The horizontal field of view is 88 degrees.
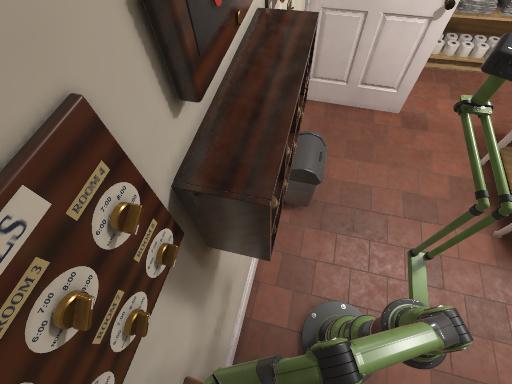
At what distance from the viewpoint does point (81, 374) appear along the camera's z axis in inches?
11.53

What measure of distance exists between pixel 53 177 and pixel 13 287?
0.088m

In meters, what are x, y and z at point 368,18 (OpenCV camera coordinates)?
(0.788, -1.215, 1.848)

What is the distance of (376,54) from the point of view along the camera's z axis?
2037mm

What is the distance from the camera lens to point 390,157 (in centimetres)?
216.7

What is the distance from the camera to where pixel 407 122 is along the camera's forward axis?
2.355 metres

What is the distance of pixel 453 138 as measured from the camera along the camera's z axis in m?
2.238

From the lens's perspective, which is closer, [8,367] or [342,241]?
[8,367]

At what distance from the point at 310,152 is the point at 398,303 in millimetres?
1035

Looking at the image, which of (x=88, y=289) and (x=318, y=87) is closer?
(x=88, y=289)

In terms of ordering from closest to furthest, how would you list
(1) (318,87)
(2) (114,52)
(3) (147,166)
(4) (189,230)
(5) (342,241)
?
(2) (114,52) < (3) (147,166) < (4) (189,230) < (5) (342,241) < (1) (318,87)

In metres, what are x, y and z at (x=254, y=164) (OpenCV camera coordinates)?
(-0.003, -0.047, 0.453)

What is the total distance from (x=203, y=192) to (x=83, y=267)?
0.201 m

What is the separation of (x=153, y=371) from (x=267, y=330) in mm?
1182

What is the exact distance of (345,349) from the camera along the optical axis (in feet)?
1.377

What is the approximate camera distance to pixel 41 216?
211mm

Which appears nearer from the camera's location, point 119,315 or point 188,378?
point 119,315

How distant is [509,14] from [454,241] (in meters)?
2.810

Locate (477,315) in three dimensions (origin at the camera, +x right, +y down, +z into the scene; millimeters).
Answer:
(1303, 726, 1552)

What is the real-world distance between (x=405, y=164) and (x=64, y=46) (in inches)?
92.33

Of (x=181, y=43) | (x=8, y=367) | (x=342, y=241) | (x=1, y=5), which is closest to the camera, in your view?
(x=1, y=5)

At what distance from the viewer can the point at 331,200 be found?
6.523 feet

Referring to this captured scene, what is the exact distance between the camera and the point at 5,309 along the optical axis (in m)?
0.197
